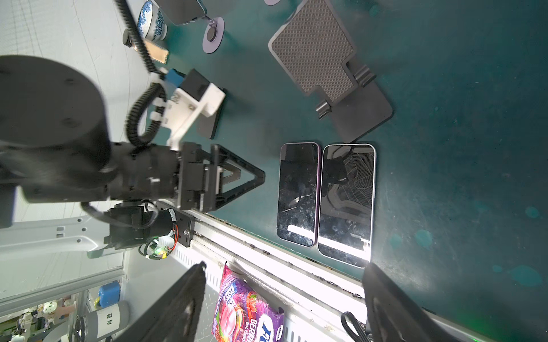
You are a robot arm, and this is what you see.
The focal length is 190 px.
The estimated distance from the surface at x=364, y=172 to the surface at x=114, y=198 is 27 centimetres.
From the lens, the surface at x=493, y=306 is about 18 centimetres away.
The distance of the surface at x=481, y=234 from the surface at x=183, y=230 is about 53 centimetres.
